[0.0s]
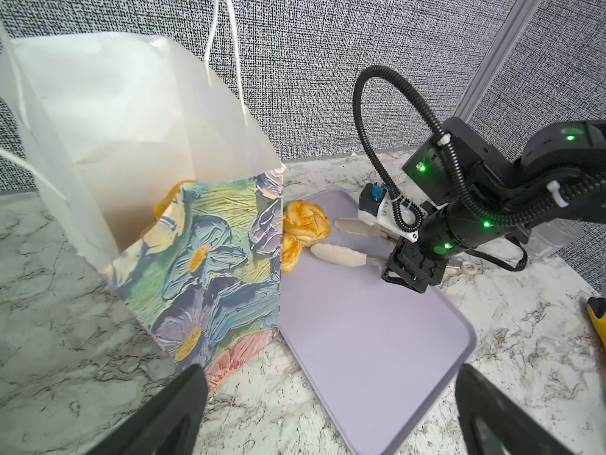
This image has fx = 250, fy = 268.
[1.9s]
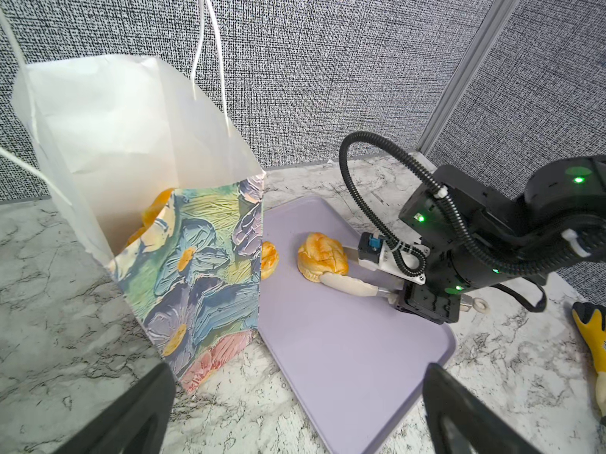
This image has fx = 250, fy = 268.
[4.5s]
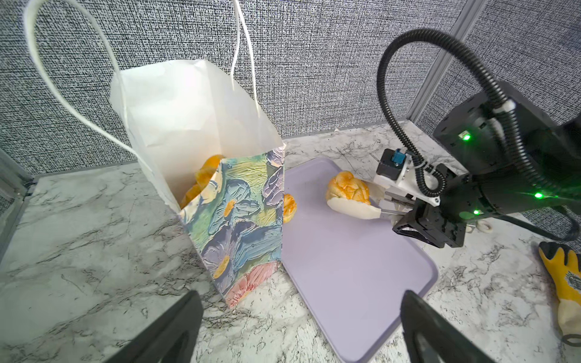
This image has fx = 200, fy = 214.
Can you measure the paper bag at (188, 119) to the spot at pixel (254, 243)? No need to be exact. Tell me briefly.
approx 21 cm
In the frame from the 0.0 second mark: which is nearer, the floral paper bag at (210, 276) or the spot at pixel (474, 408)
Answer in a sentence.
The spot at pixel (474, 408) is closer.
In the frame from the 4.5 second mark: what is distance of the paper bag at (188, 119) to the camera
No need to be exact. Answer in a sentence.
I'd estimate 31 cm.
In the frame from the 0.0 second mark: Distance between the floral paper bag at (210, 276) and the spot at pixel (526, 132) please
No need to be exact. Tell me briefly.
Just about 83 cm.
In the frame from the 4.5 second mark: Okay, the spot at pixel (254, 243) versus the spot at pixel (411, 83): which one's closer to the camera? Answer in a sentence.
It looks like the spot at pixel (254, 243) is nearer.
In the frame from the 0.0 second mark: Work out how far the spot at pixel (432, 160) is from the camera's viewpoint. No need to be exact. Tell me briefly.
About 24 cm.
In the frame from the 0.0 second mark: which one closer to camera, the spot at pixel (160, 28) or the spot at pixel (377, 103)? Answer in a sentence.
It looks like the spot at pixel (160, 28) is nearer.
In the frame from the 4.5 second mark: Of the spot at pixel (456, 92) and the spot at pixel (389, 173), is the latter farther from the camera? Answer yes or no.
No.
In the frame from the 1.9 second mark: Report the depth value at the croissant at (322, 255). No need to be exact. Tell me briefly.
Roughly 41 cm.
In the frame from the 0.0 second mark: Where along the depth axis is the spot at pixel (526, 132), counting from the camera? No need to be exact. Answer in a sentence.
The depth is 62 cm.
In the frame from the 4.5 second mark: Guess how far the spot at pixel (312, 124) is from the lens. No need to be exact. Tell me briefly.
Depth: 69 cm.
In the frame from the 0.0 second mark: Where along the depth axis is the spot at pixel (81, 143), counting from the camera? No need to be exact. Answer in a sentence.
I'd say 26 cm.
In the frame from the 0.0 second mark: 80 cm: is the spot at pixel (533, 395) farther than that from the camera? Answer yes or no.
No.
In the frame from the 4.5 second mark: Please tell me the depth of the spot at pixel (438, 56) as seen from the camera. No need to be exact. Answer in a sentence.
The depth is 71 cm.
